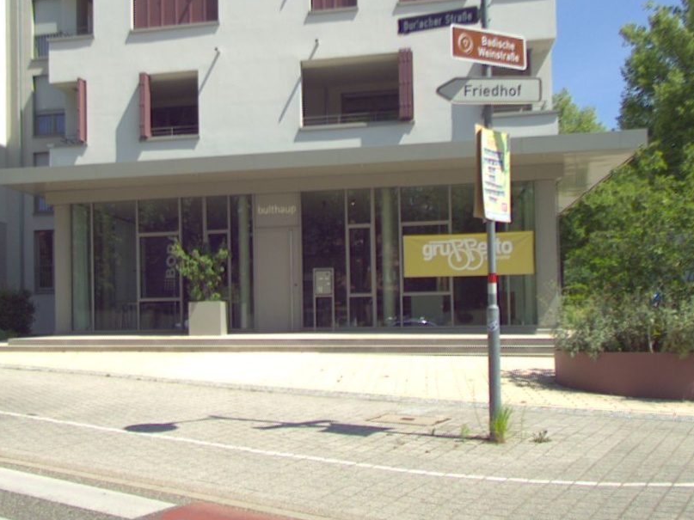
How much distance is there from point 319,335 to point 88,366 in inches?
259

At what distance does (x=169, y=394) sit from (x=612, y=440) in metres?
6.14

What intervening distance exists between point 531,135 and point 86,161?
1126 centimetres

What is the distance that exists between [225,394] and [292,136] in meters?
10.9

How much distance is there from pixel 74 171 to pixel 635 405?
1449 centimetres

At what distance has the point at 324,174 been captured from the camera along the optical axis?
21.6 meters

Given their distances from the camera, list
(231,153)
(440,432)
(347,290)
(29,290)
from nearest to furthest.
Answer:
(440,432) → (231,153) → (347,290) → (29,290)

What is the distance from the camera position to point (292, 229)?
71.3ft

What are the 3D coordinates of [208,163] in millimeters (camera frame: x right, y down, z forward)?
(-3342, -2263, 20441)

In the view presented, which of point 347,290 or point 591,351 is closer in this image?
point 591,351

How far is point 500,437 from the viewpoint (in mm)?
8501

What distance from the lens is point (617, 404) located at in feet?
37.4

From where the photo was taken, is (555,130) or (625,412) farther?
(555,130)

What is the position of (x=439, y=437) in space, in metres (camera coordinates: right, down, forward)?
(0.90, 1.73, 8.80)

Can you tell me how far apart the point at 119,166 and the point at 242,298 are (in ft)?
15.0

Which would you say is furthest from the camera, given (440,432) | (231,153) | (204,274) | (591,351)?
(231,153)

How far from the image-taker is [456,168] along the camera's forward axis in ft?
69.8

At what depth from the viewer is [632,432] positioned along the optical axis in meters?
9.13

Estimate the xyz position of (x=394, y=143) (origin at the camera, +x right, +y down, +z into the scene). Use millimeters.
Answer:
(1083, -2791, 21634)

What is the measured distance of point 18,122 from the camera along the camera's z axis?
3090cm

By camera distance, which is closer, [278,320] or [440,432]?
[440,432]

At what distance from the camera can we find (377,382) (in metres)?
13.5

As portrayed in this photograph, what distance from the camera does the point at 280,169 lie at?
20359mm
